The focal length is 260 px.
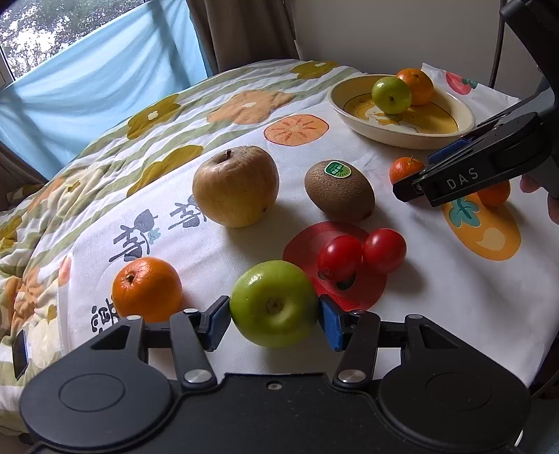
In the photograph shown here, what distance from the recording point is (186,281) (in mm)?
209

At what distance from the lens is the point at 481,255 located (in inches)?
6.57

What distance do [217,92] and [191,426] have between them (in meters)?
1.12

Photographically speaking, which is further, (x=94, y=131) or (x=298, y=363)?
(x=94, y=131)

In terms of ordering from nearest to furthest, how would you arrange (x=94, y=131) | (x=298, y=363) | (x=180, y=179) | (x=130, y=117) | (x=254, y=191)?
(x=298, y=363)
(x=254, y=191)
(x=180, y=179)
(x=130, y=117)
(x=94, y=131)

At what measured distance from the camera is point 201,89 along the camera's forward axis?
965 mm

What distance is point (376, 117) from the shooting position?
0.30m

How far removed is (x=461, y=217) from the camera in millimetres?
193

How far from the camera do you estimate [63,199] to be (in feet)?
2.33

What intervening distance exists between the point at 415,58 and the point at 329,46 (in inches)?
20.06

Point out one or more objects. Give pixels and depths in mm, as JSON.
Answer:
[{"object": "orange", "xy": [147, 289], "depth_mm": 164}, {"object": "kiwi", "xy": [340, 191], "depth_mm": 192}, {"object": "big yellowish apple", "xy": [236, 185], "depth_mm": 192}, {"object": "blue curtain", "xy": [98, 91], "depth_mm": 1001}, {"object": "green apple", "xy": [274, 303], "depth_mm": 130}]

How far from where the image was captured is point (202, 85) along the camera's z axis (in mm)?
993

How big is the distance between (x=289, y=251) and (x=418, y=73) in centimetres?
31.9

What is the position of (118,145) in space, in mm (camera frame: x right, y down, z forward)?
(-640, -395, 875)

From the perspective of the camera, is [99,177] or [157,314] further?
[99,177]

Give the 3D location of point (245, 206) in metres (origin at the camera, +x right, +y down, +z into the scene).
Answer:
(-0.023, -0.027, 0.200)

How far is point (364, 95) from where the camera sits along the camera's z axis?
337mm

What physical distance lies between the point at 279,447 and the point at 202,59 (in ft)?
5.46
